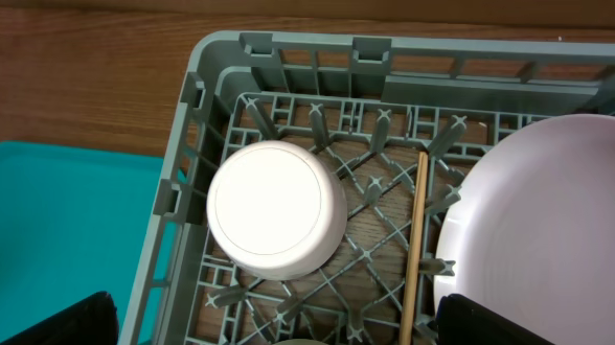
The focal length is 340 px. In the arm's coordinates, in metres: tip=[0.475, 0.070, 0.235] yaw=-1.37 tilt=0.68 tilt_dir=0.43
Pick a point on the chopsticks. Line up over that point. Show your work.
Chopsticks: at (412, 260)
Spot straight below the gripper: (321, 281)
Offset right in the image ≈ 0.077 m
Offset up in the image ≈ 0.018 m
Image right, in the arm's axes = (cos(yaw), sin(yaw)) = (cos(-1.37), sin(-1.37)) = (0.199, -0.980)
Image up, in the arm's axes = (-sin(yaw), cos(yaw)) = (0.980, 0.199)
Move = offset right × image right + offset up × image up = 0.077 × (0.199, -0.980) + 0.018 × (0.980, 0.199) = (0.033, -0.072) m
Goal = tip + move = (0.475, 0.070) + (0.033, -0.072) = (0.508, -0.002) m
Distance to move = √(0.033² + (-0.072)²) = 0.079 m
Lined up before moving (within 0.02 m)? 0.079 ≥ 0.02, so no
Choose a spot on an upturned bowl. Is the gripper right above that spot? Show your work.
Upturned bowl: at (276, 209)
Spot straight below the gripper: (321, 281)
Offset right in the image ≈ -0.028 m
Offset up in the image ≈ 0.054 m
Image right, in the arm's axes = (cos(yaw), sin(yaw)) = (cos(-1.37), sin(-1.37)) = (0.199, -0.980)
Image up, in the arm's axes = (-sin(yaw), cos(yaw)) = (0.980, 0.199)
Move = offset right × image right + offset up × image up = -0.028 × (0.199, -0.980) + 0.054 × (0.980, 0.199) = (0.047, 0.038) m
Goal = tip + move = (0.475, 0.070) + (0.047, 0.038) = (0.522, 0.108) m
Distance to move = √(0.047² + 0.038²) = 0.060 m
Lined up (within 0.02 m)? 0.060 ≥ 0.02, so no
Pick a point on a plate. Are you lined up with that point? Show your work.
Plate: at (531, 219)
Spot straight below the gripper: (321, 281)
Offset right in the image ≈ 0.141 m
Offset up in the image ≈ 0.044 m
Image right, in the arm's axes = (cos(yaw), sin(yaw)) = (cos(-1.37), sin(-1.37)) = (0.199, -0.980)
Image up, in the arm's axes = (-sin(yaw), cos(yaw)) = (0.980, 0.199)
Move = offset right × image right + offset up × image up = 0.141 × (0.199, -0.980) + 0.044 × (0.980, 0.199) = (0.071, -0.129) m
Goal = tip + move = (0.475, 0.070) + (0.071, -0.129) = (0.546, -0.059) m
Distance to move = √(0.071² + (-0.129)²) = 0.147 m
Lined up (within 0.02 m)? 0.147 ≥ 0.02, so no
